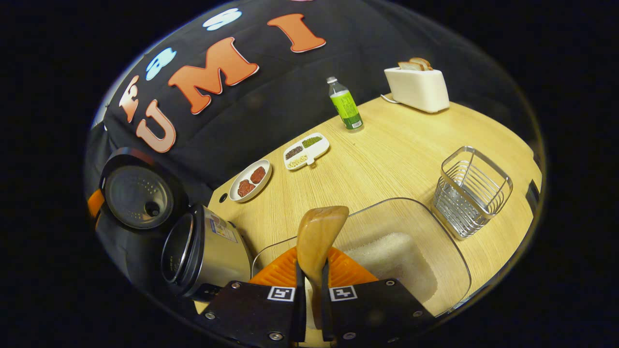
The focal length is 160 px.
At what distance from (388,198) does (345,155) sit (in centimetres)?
20.3

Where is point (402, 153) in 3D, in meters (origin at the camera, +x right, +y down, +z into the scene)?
(0.218, -0.063, 0.319)

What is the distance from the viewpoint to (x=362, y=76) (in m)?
0.553

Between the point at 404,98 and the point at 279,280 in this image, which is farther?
the point at 404,98

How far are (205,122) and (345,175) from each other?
0.656m

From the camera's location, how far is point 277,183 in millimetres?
492

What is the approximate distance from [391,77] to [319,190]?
51.9 centimetres

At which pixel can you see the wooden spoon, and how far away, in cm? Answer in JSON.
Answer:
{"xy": [316, 238], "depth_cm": 9.4}

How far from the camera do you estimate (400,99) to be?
440 mm

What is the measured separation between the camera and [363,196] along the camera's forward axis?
298mm

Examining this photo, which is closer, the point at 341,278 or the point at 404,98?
the point at 341,278

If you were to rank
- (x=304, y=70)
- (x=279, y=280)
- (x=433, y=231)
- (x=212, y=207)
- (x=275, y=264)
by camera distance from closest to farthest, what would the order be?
(x=279, y=280)
(x=275, y=264)
(x=433, y=231)
(x=304, y=70)
(x=212, y=207)

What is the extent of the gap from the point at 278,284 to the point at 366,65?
33.73 inches

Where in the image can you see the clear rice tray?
[450, 251]

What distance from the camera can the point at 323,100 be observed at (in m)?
0.625

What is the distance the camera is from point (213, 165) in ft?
2.374

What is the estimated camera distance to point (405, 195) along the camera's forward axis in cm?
24.7

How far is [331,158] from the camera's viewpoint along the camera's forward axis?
17.59 inches

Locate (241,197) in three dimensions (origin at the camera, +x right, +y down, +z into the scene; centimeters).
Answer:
(-24.2, 8.1, 50.1)
